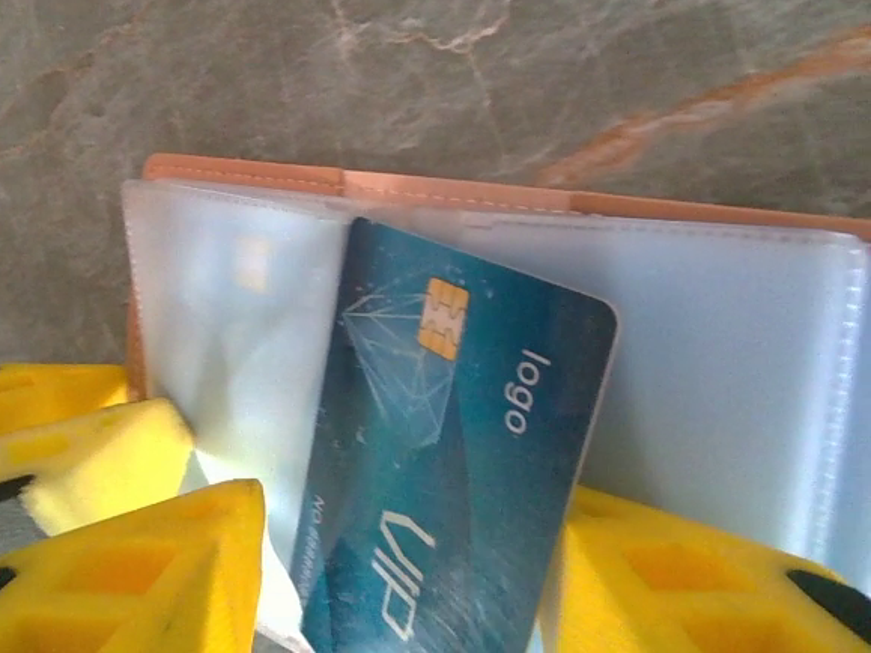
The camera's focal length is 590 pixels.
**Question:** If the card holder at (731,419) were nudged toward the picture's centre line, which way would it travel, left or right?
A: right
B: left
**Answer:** B: left

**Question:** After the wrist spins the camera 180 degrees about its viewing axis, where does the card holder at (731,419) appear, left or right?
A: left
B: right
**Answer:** A: left

